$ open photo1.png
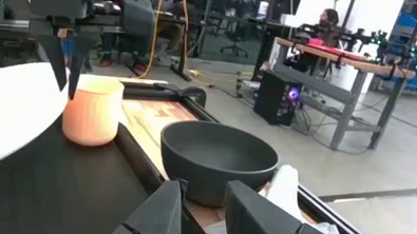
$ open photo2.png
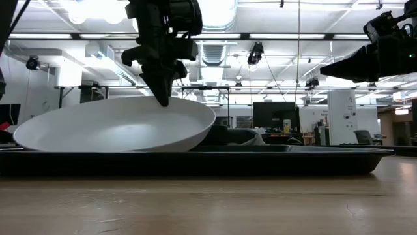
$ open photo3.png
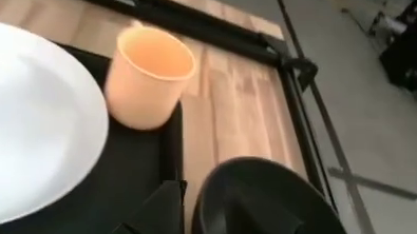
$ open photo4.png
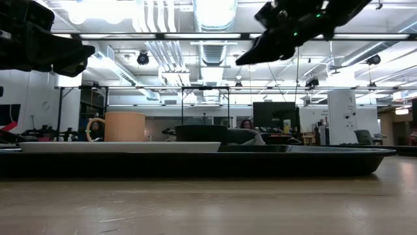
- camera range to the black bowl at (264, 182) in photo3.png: 0.36 meters
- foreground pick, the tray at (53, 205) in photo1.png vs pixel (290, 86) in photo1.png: the tray at (53, 205) in photo1.png
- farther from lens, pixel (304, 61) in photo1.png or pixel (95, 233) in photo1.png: pixel (304, 61) in photo1.png
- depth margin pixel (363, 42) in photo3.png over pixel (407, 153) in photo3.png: 1.23 meters
